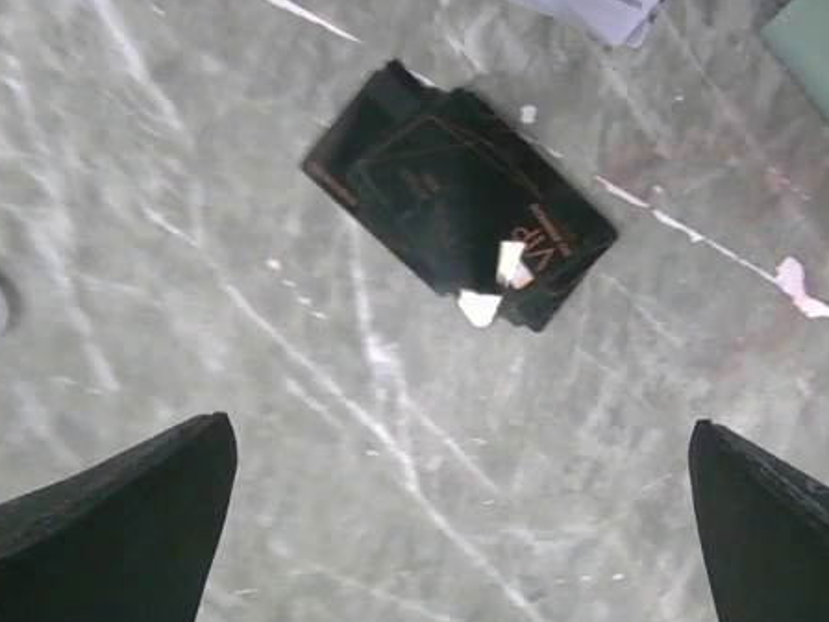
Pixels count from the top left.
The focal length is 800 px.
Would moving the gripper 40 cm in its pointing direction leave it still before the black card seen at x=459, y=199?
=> nope
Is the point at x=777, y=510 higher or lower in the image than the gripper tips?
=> lower
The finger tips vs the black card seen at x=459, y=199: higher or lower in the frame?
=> lower
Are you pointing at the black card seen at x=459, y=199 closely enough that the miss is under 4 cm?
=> nope
